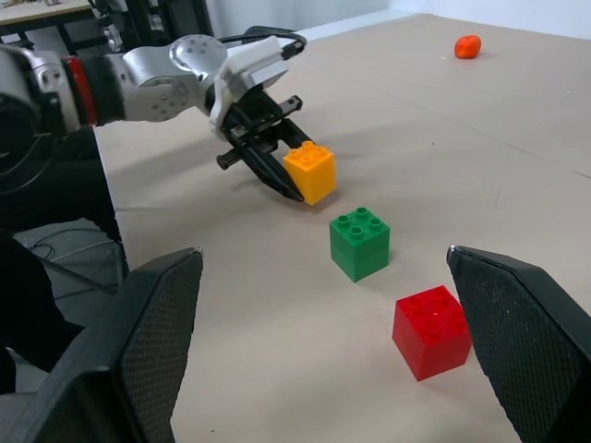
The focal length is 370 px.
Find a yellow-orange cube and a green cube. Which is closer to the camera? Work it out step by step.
Yellow-orange cube: at (310, 165), depth ~ 28.9 cm
Green cube: at (360, 235), depth ~ 24.2 cm
Depths: 24.2 < 28.9
Closer: green cube
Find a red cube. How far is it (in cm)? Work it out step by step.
Position in the image: (429, 334)
Edge pixels: (416, 294), (445, 370)
Apparent span = sqrt((445 - 416)**2 + (370 - 294)**2) = 81 px
Actual span ~ 4.3 cm
Depth = focal length * actual span / apparent span = 370 * 4.3 / 81 = 19.6 cm
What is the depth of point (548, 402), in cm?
6.4
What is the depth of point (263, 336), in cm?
23.1
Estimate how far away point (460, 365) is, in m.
0.201
